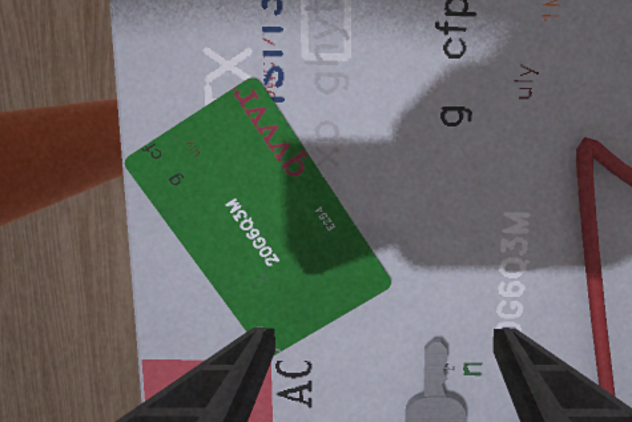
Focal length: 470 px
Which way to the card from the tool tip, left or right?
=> left
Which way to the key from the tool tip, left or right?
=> right
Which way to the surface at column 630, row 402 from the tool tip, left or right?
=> right
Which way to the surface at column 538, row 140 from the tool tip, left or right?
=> right
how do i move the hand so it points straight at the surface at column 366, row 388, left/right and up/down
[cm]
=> 0.7 left and 4.1 down
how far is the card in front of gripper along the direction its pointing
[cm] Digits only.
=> 3.3
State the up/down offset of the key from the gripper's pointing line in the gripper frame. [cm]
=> 4.6 down
